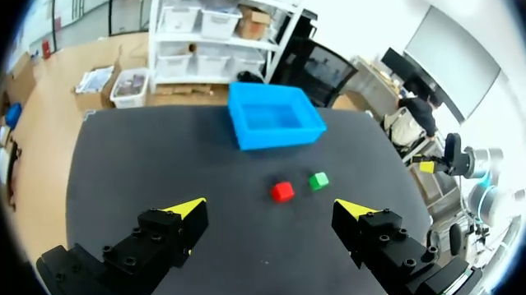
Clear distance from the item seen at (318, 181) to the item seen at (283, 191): 2.8 in
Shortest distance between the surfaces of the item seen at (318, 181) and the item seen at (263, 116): 3.5 in
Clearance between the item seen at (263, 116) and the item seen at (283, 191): 3.8 in
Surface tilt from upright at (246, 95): 4°
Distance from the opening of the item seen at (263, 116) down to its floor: 2.7 in
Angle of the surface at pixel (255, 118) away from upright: 88°
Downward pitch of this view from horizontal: 49°
